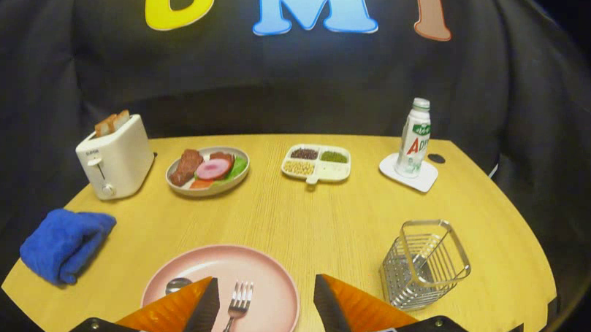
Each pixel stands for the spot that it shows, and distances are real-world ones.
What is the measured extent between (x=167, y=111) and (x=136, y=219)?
528 mm

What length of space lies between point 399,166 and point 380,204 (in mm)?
150

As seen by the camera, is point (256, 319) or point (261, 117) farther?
point (261, 117)

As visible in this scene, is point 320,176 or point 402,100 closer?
point 320,176

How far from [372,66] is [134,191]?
2.479 feet

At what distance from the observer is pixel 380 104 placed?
708mm

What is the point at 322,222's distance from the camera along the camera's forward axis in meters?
0.40

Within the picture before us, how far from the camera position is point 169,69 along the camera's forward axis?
662mm

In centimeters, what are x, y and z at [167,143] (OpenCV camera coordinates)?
(-44.9, -10.1, 76.2)

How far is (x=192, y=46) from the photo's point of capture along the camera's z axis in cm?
61.8

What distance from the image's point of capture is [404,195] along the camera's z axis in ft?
1.53

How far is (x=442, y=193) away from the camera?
463mm

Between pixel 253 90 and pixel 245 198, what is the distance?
1.384ft

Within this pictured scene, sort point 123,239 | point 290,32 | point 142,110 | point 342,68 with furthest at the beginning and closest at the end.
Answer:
point 142,110 > point 342,68 > point 290,32 > point 123,239

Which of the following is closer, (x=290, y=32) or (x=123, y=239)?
(x=123, y=239)

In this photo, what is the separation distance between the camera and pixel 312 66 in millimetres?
655

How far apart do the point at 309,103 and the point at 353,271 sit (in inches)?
22.87

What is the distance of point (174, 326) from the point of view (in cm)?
6.9

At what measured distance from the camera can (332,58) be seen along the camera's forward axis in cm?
63.5

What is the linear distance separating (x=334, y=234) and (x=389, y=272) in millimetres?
130

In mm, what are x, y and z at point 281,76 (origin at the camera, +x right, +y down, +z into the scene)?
(-35, -313, 678)

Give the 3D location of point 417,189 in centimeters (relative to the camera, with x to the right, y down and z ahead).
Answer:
(26.8, 5.2, 47.4)

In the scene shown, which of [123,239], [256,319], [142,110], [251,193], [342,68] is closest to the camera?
[256,319]
